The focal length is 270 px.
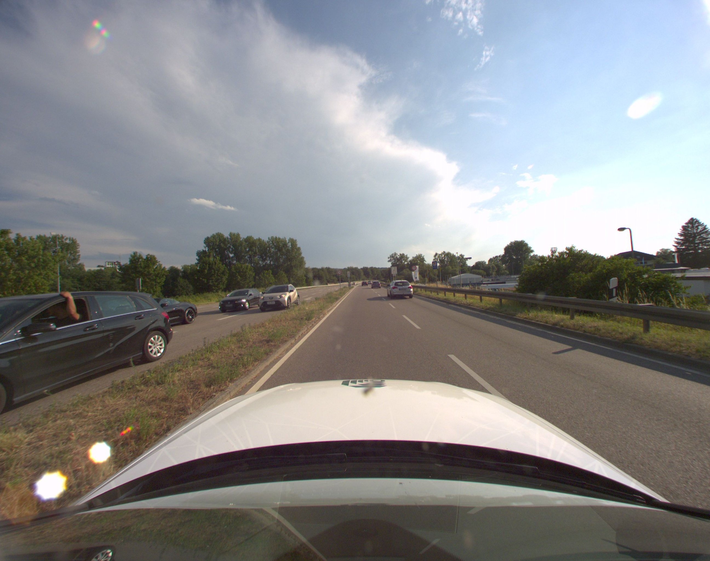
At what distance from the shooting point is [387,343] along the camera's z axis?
21.0 feet

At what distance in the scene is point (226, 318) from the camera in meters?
13.7

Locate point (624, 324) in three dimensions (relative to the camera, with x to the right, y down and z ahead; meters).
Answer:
(6.79, 1.16, 6.83)

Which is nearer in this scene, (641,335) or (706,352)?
(706,352)

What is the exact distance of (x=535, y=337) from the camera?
21.5ft

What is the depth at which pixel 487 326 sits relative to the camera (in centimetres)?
831

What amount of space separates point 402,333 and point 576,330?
4.34 m

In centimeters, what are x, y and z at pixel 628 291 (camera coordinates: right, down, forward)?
(953, 46, 944)

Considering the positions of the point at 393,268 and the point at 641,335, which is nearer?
the point at 641,335

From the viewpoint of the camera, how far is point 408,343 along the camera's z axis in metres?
6.34

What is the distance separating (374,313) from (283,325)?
199 inches

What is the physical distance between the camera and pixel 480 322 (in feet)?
29.8

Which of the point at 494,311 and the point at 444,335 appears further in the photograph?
the point at 494,311

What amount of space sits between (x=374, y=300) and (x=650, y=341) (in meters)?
15.5

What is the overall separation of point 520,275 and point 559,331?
25.1ft

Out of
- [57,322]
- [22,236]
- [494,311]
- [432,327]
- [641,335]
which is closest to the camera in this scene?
[57,322]

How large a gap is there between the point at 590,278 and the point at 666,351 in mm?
6701

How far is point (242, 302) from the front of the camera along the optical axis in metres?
17.3

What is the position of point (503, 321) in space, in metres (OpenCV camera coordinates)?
(4.95, 1.44, 9.14)

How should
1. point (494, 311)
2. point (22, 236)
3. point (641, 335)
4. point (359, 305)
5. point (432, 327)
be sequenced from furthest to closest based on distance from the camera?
point (22, 236), point (359, 305), point (494, 311), point (432, 327), point (641, 335)

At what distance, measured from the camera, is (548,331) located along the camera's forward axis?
733cm

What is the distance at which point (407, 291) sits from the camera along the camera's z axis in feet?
67.0

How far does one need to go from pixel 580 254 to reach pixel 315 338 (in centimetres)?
1185
